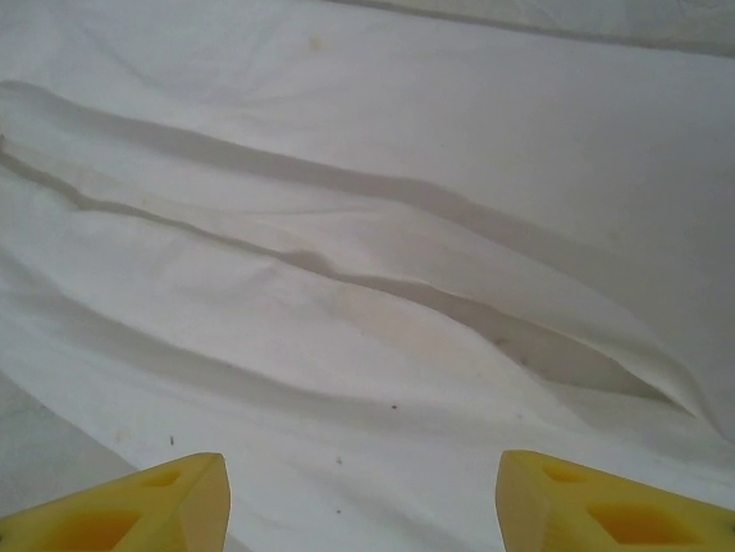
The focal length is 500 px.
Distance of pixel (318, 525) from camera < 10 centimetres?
No

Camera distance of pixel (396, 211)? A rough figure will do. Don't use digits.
Eighteen centimetres

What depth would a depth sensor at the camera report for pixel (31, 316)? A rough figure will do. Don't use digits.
Twenty-eight centimetres

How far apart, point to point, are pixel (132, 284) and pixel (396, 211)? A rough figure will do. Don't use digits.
Fourteen centimetres

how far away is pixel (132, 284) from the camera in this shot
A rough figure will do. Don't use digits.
Twenty-five centimetres

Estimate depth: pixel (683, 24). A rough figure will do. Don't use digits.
Fifteen centimetres

